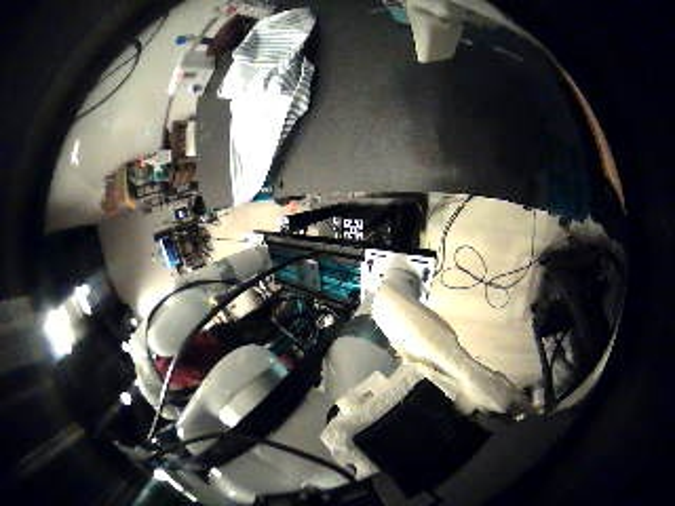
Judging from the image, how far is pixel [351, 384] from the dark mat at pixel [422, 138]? 26.2 cm
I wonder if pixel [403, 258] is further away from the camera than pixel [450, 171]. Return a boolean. true
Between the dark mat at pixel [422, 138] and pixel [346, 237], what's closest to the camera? the dark mat at pixel [422, 138]
